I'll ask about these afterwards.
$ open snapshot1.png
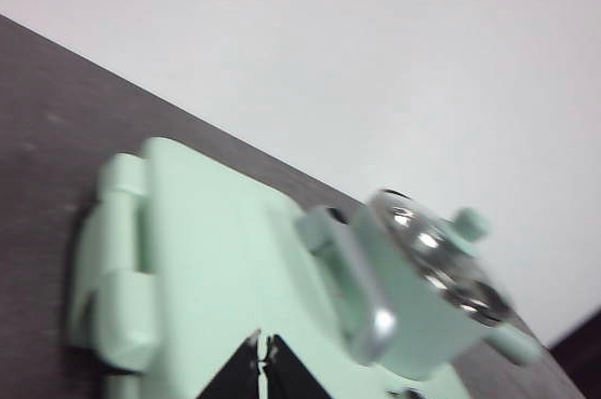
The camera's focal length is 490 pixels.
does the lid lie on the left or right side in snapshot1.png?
Right.
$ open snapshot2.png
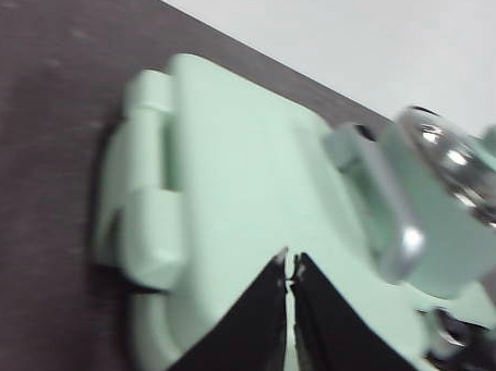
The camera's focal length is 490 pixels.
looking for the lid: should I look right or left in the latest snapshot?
Right.
